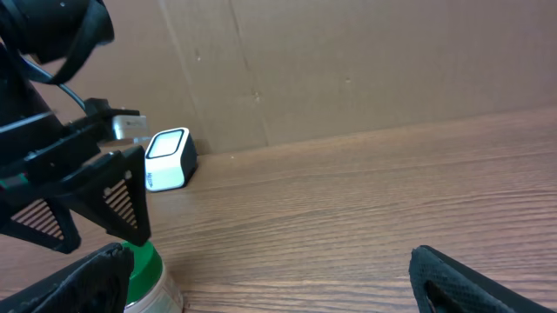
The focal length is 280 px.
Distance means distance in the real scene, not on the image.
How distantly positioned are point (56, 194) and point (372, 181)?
390 mm

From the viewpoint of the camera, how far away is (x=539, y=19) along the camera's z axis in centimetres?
46.3

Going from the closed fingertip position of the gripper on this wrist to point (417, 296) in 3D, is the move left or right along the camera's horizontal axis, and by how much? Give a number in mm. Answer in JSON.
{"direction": "right", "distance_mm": 46}

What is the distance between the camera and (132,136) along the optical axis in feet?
0.886

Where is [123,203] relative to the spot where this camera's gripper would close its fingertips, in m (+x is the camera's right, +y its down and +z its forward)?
(-0.117, 0.002, 0.120)

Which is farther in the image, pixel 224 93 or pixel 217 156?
pixel 217 156

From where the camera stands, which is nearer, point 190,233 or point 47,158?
point 47,158

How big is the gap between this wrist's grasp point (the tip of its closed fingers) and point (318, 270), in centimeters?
24.1

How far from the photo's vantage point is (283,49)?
21.87 inches

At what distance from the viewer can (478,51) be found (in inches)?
19.65

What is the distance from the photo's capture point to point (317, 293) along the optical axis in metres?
0.287

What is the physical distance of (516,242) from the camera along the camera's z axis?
285 millimetres

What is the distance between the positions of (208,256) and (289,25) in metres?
0.428

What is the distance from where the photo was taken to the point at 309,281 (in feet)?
0.990

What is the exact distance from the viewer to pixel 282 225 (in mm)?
394

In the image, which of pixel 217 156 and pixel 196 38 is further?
pixel 217 156

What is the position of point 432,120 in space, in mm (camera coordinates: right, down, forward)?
(317, -71, 570)

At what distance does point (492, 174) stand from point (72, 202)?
476 mm

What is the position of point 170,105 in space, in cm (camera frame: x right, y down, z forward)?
(-24.7, -11.6, 65.8)

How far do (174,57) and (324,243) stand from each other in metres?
0.492

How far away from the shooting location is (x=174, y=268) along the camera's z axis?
1.203 ft

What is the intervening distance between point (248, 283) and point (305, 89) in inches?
15.72

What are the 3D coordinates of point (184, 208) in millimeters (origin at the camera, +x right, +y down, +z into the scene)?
(-160, 93, 494)

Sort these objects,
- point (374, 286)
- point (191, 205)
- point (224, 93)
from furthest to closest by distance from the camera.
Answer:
point (224, 93) → point (191, 205) → point (374, 286)

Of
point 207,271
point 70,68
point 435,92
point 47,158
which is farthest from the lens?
point 435,92

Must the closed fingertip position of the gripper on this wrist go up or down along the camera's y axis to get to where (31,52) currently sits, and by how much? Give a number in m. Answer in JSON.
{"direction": "up", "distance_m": 0.108}

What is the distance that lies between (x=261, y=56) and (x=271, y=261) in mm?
401
